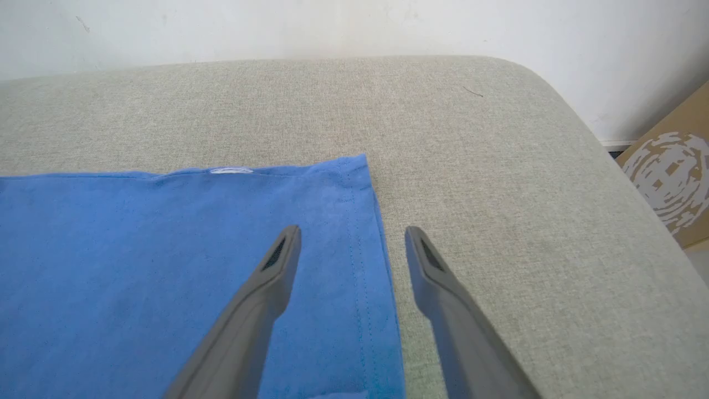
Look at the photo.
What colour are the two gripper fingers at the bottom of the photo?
Dark grey
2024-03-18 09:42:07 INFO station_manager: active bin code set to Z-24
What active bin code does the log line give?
Z-24
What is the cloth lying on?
The cloth is lying on a beige, fabric-textured surface.
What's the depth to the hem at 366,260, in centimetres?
about 15.4 cm
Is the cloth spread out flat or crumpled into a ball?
Spread out flat
